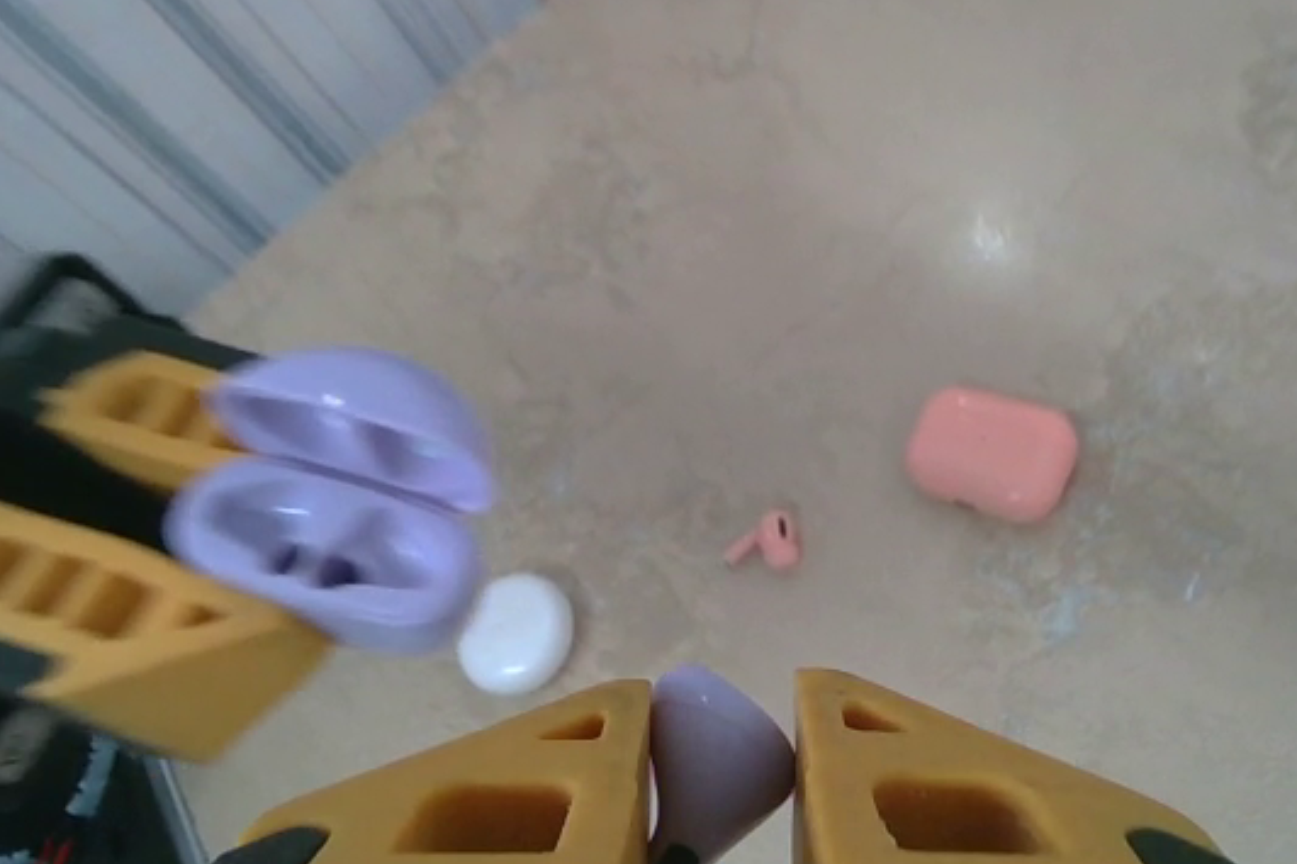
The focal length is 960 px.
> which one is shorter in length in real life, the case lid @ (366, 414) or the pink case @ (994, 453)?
the case lid
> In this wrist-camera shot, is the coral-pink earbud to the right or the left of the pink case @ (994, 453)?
left
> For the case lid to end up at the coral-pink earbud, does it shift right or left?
right
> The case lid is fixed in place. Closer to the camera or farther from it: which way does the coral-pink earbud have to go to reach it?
closer
